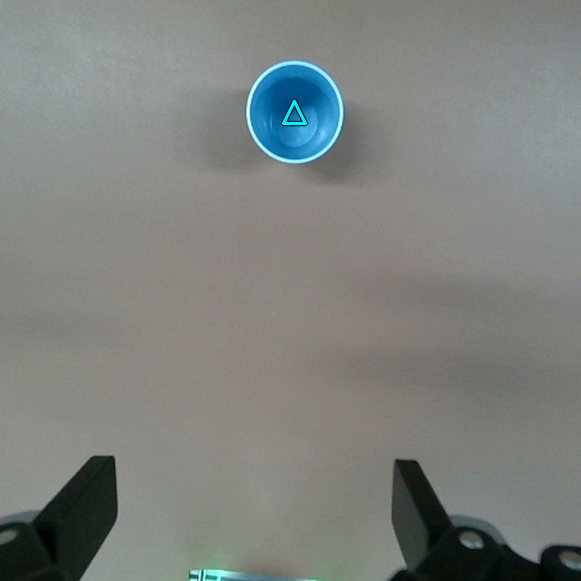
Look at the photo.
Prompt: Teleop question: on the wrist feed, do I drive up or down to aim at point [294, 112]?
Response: up

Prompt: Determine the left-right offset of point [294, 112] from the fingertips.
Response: right 1.9 centimeters

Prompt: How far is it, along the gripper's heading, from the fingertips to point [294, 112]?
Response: 33.8 centimeters

